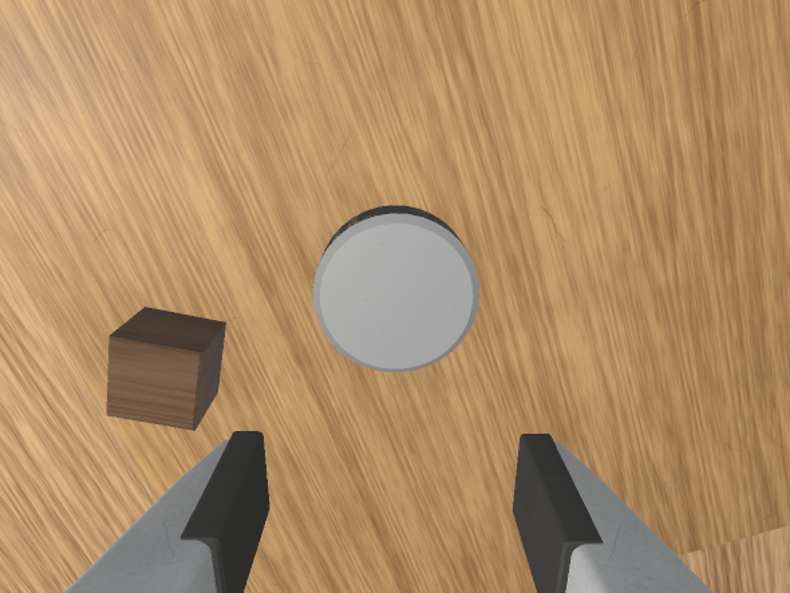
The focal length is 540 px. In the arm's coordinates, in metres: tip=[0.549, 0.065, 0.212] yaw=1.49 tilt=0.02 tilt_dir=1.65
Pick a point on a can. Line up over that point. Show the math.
Can: at (395, 289)
Spot straight below the gripper: (385, 270)
Error right in the image ≈ 0.005 m
Error up in the image ≈ -0.011 m
Image right, in the arm's axes = (cos(yaw), sin(yaw)) = (cos(1.49), sin(1.49)) = (0.081, 0.997)
Image up, in the arm's axes = (-sin(yaw), cos(yaw)) = (-0.997, 0.081)
Move = error right · image right + error up · image up = 0.005 · (0.081, 0.997) + (-0.011) · (-0.997, 0.081) = (0.011, 0.004) m
Target = tip + move = (0.549, 0.065) + (0.011, 0.004) = (0.560, 0.069) m
Length of the move = √(0.011² + 0.004²) = 0.012 m
Lined up to begin with (within 0.02 m)? 0.012 < 0.02, so yes
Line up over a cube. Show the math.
Cube: at (165, 368)
Spot straight below the gripper: (385, 270)
Error right in the image ≈ -0.111 m
Error up in the image ≈ -0.048 m
Image right, in the arm's axes = (cos(yaw), sin(yaw)) = (cos(1.49), sin(1.49)) = (0.081, 0.997)
Image up, in the arm's axes = (-sin(yaw), cos(yaw)) = (-0.997, 0.081)
Move = error right · image right + error up · image up = -0.111 · (0.081, 0.997) + (-0.048) · (-0.997, 0.081) = (0.039, -0.115) m
Target = tip + move = (0.549, 0.065) + (0.039, -0.115) = (0.588, -0.050) m
Length of the move = √(0.039² + (-0.115)²) = 0.121 m
Lined up to begin with (within 0.02 m)? 0.121 ≥ 0.02, so no
